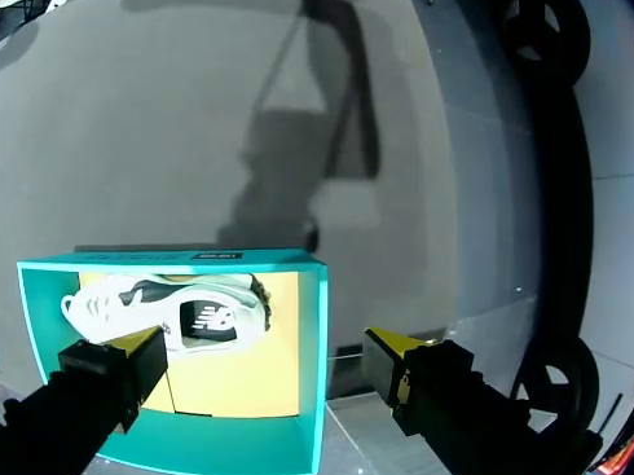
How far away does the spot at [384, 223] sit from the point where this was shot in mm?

The camera is 413 mm from the spot at [384, 223].

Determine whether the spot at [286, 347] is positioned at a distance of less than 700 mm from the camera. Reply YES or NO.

YES

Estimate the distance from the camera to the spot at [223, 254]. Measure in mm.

Roughly 310 mm.

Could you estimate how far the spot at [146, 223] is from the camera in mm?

Around 340 mm.

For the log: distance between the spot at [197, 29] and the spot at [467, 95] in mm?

I'd say 782 mm.

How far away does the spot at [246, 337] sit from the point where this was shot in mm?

Roughly 291 mm.

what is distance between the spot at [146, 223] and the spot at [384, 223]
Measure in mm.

356 mm or so.

